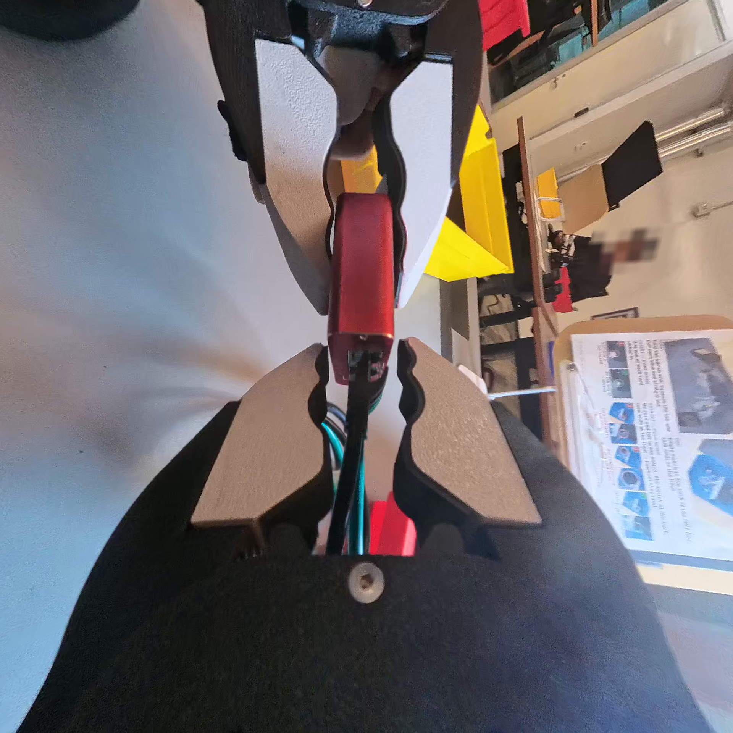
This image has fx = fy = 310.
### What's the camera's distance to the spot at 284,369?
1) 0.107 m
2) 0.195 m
1)

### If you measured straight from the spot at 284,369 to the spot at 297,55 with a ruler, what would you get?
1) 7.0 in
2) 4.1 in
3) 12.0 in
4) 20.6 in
2)

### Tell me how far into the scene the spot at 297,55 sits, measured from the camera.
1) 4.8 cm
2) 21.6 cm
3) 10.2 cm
3)

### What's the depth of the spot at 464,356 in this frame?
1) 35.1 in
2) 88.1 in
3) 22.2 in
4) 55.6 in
3)

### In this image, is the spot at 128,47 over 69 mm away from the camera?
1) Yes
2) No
1)

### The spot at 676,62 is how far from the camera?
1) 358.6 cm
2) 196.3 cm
1)

